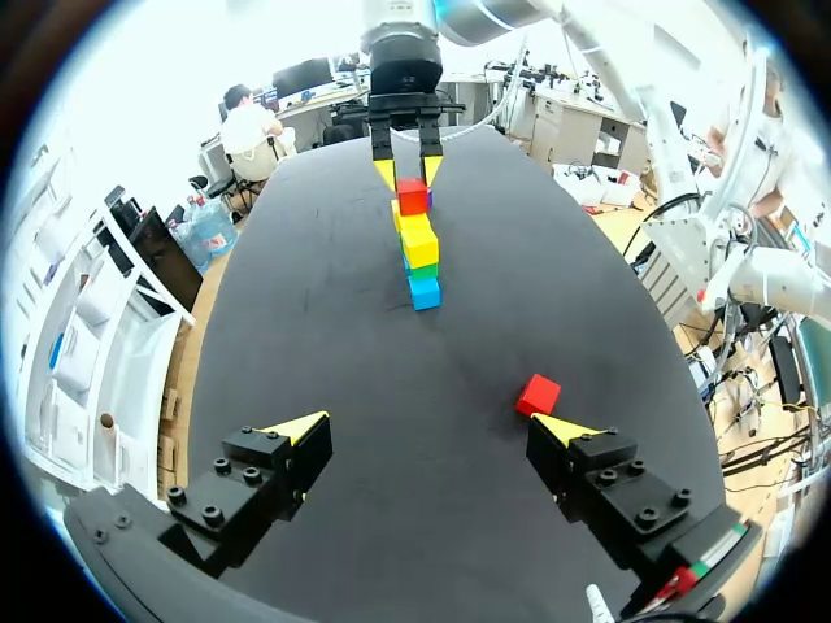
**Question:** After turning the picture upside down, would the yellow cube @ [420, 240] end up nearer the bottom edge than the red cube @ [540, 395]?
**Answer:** Yes.

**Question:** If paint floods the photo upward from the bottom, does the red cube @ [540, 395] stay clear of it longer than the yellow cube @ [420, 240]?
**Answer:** No.

